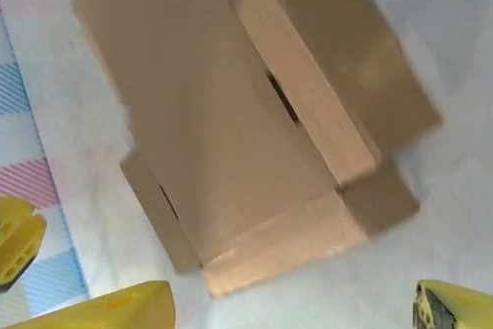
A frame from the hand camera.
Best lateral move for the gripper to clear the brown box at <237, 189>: right.
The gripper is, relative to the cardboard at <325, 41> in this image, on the left.
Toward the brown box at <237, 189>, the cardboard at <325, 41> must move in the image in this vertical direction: down.
